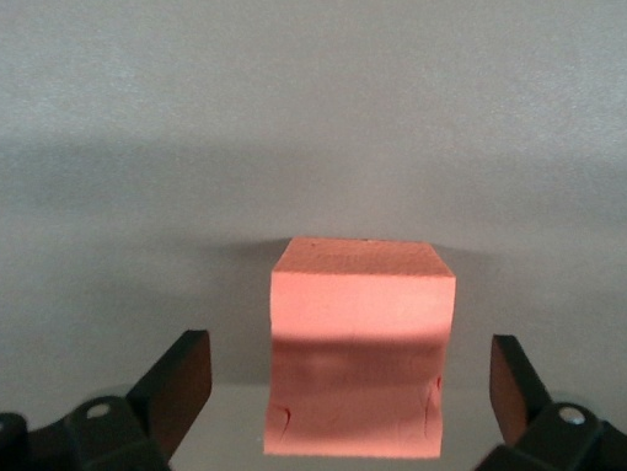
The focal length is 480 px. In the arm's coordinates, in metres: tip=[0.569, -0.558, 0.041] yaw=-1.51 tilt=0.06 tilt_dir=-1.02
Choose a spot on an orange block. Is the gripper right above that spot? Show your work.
Orange block: pixel (359, 348)
Where the gripper would land: (351, 361)
Gap right in the image ≈ 0.004 m
Gap up in the image ≈ 0.010 m
Image right, in the arm's axes = (cos(yaw), sin(yaw)) = (cos(-1.51), sin(-1.51)) = (0.061, -0.998)
Image up, in the arm's axes = (-sin(yaw), cos(yaw)) = (0.998, 0.061)
Move = gap right · image right + gap up · image up = 0.004 · (0.061, -0.998) + 0.010 · (0.998, 0.061) = (0.010, -0.003) m
Target = tip + move = (0.569, -0.558) + (0.010, -0.003) = (0.579, -0.561) m
Length of the move = √(0.010² + (-0.003)²) = 0.010 m
Lined up (within 0.02 m)? 0.010 < 0.02, so yes
